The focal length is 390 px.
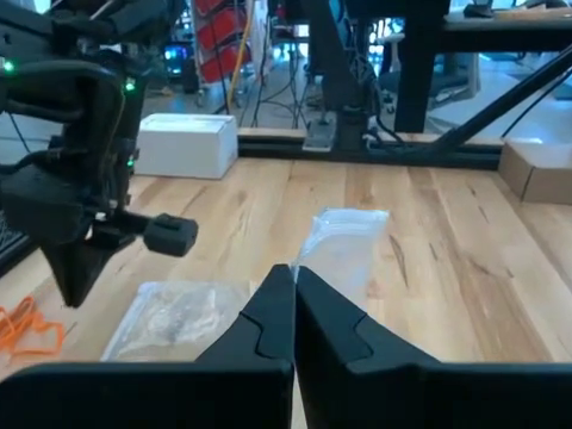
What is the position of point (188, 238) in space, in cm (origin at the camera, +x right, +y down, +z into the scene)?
(-7.5, 1.9, 29.2)

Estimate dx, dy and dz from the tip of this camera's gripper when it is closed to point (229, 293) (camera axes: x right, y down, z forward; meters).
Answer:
(-0.058, 0.059, 0.271)

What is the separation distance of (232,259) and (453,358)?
23.6 cm

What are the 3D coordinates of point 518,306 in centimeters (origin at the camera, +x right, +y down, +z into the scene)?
(21.6, 8.6, 37.4)

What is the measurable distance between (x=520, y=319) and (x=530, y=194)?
0.860ft

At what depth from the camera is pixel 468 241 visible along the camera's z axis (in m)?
0.473

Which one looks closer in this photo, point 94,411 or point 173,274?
point 94,411

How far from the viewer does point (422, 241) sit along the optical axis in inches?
18.58

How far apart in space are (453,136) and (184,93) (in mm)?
3904

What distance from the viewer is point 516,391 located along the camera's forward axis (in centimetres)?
3.7

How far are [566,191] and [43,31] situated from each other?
24.43 inches

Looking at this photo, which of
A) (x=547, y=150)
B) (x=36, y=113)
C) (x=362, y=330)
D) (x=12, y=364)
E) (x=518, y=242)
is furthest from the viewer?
(x=547, y=150)

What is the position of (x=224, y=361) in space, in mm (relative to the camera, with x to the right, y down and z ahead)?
(-9, 21, 55)

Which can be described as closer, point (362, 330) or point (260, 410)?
point (260, 410)

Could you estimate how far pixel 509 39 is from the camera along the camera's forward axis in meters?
0.879

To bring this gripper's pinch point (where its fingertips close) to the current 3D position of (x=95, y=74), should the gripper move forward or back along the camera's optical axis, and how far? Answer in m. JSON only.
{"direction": "forward", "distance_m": 0.138}

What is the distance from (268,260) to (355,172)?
0.933 feet

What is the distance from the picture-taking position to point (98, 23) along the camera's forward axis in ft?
0.791

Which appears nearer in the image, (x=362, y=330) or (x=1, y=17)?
(x=362, y=330)

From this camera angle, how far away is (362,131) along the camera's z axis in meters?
0.674

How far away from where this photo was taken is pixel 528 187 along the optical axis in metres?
0.551

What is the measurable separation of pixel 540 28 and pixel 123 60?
3.015ft

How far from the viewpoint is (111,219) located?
0.976 ft

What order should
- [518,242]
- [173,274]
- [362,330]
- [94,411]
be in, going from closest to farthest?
[94,411]
[362,330]
[173,274]
[518,242]

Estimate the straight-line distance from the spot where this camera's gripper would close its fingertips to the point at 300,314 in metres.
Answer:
0.026

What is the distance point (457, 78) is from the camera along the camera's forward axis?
253.1 centimetres

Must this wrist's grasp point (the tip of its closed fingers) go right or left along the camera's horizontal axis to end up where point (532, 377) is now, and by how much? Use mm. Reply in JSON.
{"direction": "right", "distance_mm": 21}
